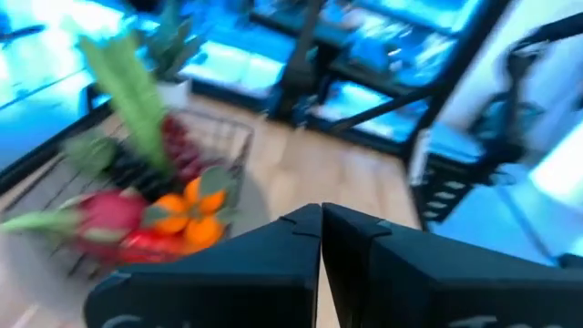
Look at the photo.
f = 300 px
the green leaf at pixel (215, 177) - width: 1.5 in
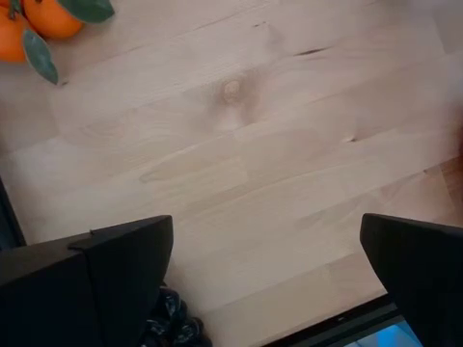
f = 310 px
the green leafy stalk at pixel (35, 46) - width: 0.6 in
